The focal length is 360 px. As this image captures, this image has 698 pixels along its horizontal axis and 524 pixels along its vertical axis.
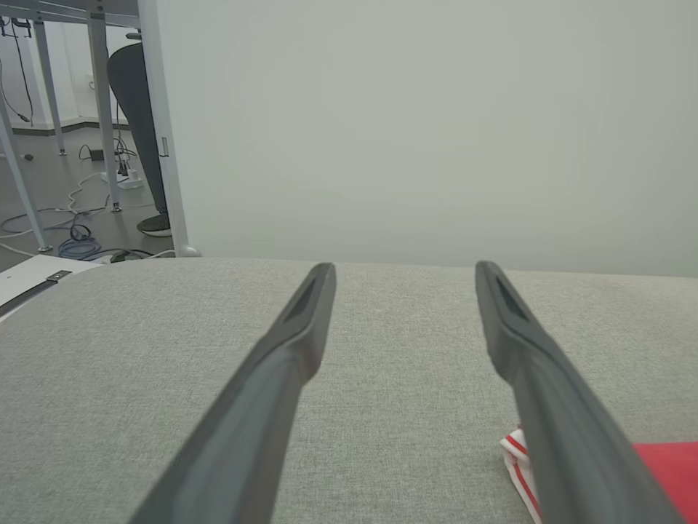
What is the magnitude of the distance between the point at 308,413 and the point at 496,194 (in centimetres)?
56.0

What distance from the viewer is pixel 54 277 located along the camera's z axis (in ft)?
2.55

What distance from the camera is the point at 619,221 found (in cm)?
67.3

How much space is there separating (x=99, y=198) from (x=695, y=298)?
6.629ft

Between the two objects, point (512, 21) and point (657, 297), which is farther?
point (512, 21)

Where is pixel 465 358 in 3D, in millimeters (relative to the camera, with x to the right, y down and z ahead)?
(106, 88, 315)

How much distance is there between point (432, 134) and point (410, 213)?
0.512 ft

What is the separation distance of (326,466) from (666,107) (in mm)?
792

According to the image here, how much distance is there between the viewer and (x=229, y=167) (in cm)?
67.0

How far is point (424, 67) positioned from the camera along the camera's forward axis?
56.0cm

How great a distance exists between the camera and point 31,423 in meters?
0.26

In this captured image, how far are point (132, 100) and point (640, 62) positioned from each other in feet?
4.21

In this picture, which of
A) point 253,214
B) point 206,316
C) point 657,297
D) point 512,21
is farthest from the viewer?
point 253,214

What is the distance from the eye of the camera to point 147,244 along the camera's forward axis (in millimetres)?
1283

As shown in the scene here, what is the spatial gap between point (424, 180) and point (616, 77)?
1.232ft

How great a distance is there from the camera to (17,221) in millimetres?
1420

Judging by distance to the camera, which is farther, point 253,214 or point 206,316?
point 253,214

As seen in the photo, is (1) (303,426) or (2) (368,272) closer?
(1) (303,426)

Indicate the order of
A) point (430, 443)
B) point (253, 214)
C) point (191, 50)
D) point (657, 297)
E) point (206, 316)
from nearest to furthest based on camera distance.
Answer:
point (430, 443) < point (206, 316) < point (657, 297) < point (191, 50) < point (253, 214)

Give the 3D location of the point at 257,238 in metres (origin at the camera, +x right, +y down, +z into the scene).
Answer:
(-0.184, -0.049, 0.740)

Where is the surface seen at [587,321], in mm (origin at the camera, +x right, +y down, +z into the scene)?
(269, 68, 373)

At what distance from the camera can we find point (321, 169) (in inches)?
25.93

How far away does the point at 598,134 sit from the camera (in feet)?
1.94
